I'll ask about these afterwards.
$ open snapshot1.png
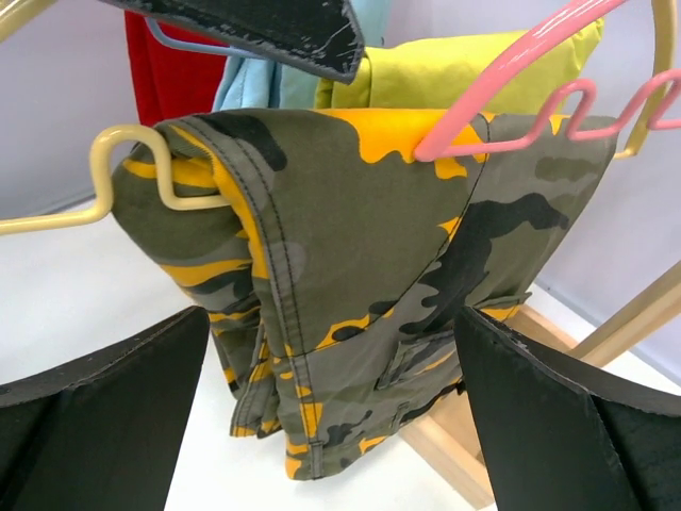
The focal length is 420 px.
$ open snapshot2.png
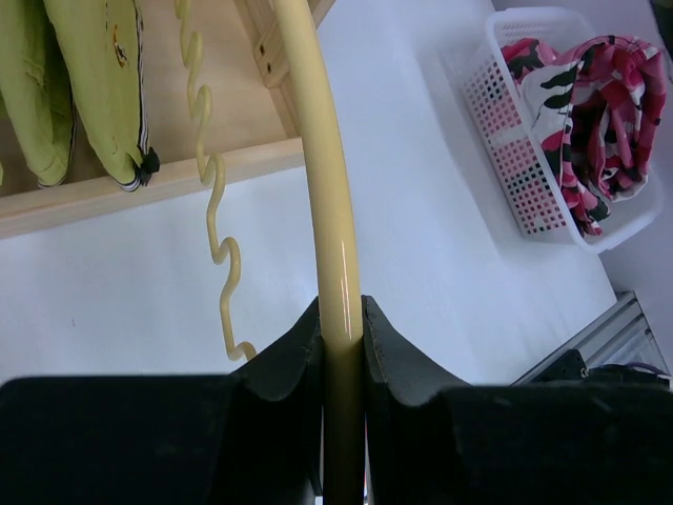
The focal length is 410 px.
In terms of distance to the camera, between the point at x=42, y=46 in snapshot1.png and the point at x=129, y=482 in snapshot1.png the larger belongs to the point at x=42, y=46 in snapshot1.png.
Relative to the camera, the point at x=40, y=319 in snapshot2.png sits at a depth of 13 in.
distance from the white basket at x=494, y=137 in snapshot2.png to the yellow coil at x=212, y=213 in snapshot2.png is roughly 16 in
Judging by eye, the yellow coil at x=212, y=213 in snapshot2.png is 16 in from the camera.
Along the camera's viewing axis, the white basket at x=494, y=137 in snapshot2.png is 23 in out.
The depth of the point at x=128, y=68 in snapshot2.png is 12 in.
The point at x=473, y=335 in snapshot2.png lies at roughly 21 in from the camera.
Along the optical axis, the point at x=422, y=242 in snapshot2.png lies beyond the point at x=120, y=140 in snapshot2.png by 10 in.
